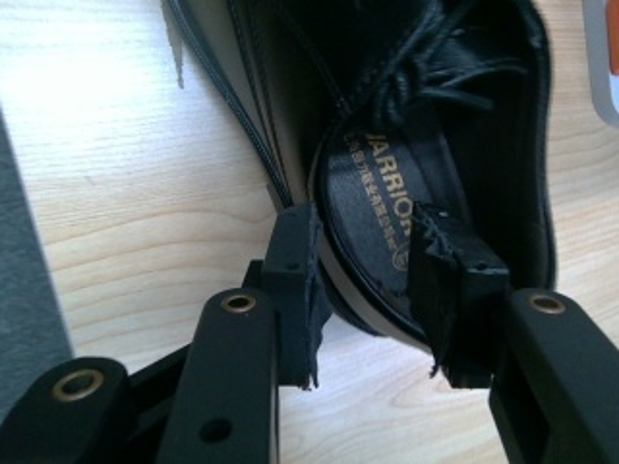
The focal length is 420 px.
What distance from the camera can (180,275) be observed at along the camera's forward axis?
195mm

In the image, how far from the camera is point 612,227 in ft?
0.841

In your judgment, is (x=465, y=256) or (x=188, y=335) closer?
(x=465, y=256)

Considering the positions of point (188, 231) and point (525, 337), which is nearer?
point (525, 337)

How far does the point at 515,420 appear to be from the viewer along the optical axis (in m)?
0.071

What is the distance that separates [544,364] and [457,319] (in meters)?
0.021

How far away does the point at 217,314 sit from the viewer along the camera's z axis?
0.236ft

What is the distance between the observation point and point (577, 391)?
2.14 inches

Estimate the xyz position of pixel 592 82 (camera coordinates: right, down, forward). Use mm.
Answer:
(164, -87, 236)

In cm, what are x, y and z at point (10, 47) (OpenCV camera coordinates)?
(-11.6, -7.2, 16.6)

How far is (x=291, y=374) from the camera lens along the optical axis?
8.3 centimetres

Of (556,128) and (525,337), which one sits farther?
(556,128)

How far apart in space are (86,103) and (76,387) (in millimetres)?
148

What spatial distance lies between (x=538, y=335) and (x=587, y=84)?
0.236 metres

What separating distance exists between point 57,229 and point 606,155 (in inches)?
11.76

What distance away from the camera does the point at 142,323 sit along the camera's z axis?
7.57 inches

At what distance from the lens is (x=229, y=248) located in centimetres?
19.9
